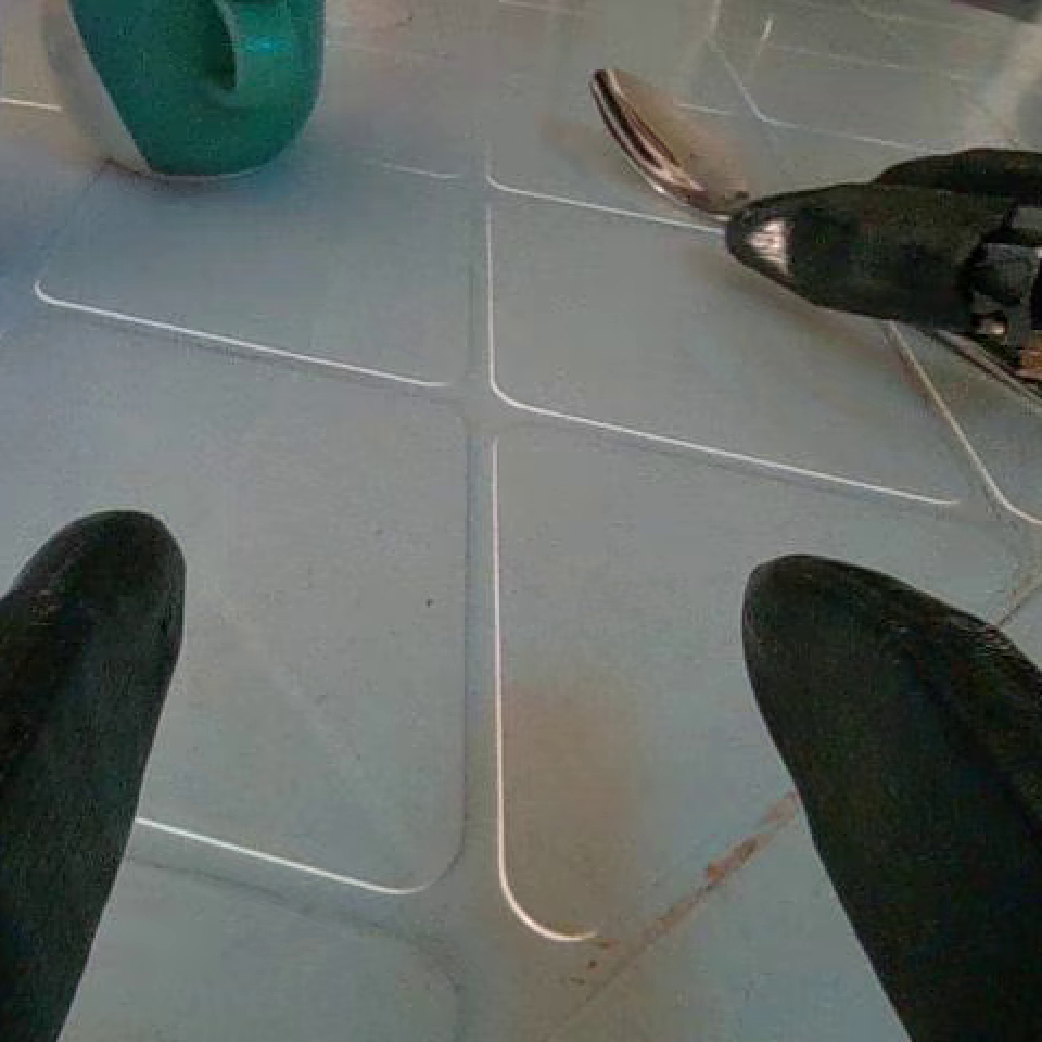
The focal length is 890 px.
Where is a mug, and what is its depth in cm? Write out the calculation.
Position in the image: (185, 87)
Edge pixels: (59, 89), (318, 89)
Span in pixels = 318 - 59 = 259 px
Physical span ~ 6.8 cm
Depth = focal length * physical span / span in pixels = 890 * 6.8 / 259 = 23.4 cm
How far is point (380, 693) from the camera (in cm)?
13.7
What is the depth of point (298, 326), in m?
0.203
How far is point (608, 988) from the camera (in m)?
0.112
